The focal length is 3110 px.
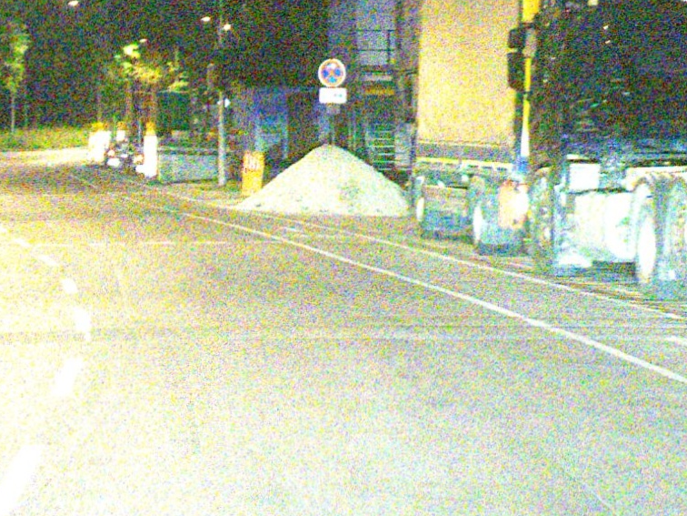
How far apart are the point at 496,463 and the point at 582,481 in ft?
2.49

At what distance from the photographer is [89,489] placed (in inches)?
552

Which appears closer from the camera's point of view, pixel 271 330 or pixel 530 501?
pixel 530 501

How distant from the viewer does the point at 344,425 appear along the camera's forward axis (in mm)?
17135

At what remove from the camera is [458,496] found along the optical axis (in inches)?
533

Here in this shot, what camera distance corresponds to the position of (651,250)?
3145cm

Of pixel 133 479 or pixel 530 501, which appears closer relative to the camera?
pixel 530 501

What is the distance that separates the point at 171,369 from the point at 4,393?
6.07 ft

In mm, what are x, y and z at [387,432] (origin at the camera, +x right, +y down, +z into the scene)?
(233, 918, 16563)

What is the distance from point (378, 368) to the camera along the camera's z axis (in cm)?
2121

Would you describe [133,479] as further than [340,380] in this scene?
No

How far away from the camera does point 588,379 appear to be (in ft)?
67.4

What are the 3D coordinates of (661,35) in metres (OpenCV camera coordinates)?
(3.48, -2.42, 34.02)

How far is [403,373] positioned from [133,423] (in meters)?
4.02

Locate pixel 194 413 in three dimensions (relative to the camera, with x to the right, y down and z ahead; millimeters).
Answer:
(-853, 885, 17961)

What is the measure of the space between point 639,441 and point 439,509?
134 inches

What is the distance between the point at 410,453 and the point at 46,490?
82.0 inches

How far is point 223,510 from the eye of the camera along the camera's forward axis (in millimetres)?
13170

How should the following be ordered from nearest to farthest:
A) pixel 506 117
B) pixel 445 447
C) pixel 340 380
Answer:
pixel 445 447, pixel 340 380, pixel 506 117

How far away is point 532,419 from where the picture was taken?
17.4 meters

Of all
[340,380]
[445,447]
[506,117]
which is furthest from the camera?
[506,117]

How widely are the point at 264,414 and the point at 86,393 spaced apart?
78.0 inches

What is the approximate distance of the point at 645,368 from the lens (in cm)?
2160
